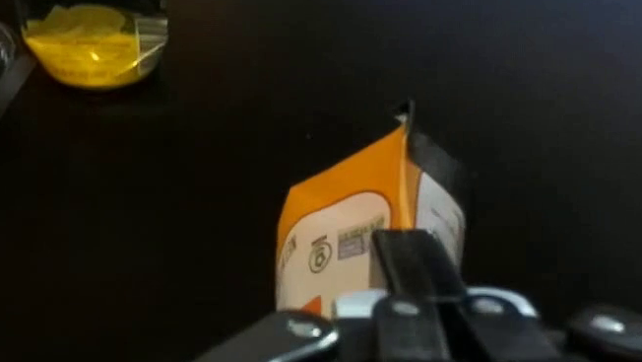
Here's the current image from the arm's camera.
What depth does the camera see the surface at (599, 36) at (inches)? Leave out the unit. 16
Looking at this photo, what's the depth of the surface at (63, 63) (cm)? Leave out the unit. 34
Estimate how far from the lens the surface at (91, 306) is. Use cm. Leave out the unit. 30
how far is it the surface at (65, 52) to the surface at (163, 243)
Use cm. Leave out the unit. 10
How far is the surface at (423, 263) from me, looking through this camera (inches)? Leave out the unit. 6
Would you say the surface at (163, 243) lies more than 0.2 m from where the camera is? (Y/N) Y
